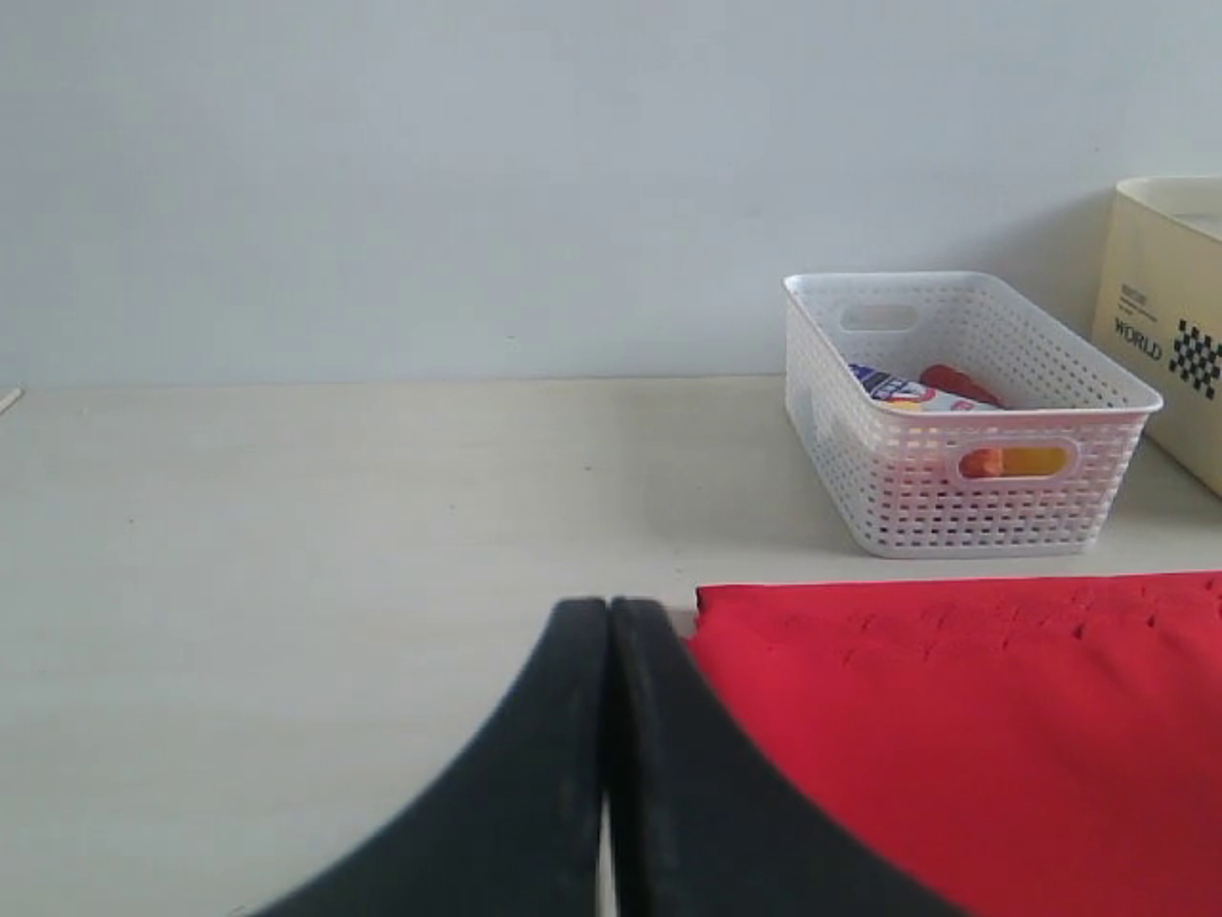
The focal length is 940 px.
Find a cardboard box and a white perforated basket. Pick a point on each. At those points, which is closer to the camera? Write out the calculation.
Cardboard box: at (1159, 291), depth ≈ 57.4 cm
White perforated basket: at (884, 459), depth ≈ 45.3 cm
Compare the depths: 45.3 < 57.4
Closer to the camera: white perforated basket
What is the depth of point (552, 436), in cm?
60.4
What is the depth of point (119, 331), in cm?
64.5
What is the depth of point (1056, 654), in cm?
41.2
